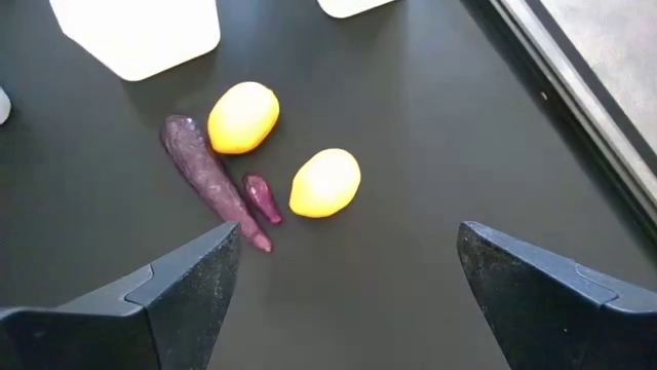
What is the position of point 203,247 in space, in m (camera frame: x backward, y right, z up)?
(-0.085, -0.031, -0.016)

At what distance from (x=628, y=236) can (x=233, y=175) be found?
0.441 metres

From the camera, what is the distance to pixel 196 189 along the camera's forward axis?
1.036 feet

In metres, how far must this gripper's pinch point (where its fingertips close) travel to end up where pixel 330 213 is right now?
0.204

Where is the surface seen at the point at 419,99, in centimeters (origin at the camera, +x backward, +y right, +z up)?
(-39.3, 10.8, 10.1)

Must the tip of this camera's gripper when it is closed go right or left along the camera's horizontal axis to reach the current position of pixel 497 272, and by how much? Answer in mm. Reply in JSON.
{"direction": "right", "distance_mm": 34}

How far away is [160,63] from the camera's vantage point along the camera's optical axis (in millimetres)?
358

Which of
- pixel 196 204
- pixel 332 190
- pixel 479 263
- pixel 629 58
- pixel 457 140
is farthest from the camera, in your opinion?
pixel 629 58

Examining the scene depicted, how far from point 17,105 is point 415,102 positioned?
43.4 centimetres

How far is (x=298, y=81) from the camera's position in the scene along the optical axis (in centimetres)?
38.7

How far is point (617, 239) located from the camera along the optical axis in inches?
14.51

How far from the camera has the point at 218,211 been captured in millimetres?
314

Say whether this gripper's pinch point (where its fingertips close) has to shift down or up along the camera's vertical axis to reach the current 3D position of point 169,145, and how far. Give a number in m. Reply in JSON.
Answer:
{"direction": "up", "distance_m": 0.056}

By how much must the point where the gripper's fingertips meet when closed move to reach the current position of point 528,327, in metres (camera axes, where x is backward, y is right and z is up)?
(0.033, 0.036, -0.014)

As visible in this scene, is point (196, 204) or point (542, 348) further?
point (196, 204)

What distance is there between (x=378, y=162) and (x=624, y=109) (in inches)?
65.76

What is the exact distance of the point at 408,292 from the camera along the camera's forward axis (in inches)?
13.20

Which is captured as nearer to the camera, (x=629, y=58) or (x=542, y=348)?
(x=542, y=348)

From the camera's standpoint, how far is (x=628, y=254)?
36.5 centimetres

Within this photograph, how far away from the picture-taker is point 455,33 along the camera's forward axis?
0.422 meters

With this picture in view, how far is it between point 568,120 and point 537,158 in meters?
0.066

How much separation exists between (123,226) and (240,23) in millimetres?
265

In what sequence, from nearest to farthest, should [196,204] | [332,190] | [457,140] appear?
[332,190]
[196,204]
[457,140]

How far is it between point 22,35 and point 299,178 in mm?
362

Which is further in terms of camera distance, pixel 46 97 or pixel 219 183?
pixel 46 97

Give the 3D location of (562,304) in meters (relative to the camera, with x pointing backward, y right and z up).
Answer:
(-0.067, 0.047, -0.024)

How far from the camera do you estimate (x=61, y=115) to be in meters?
0.353
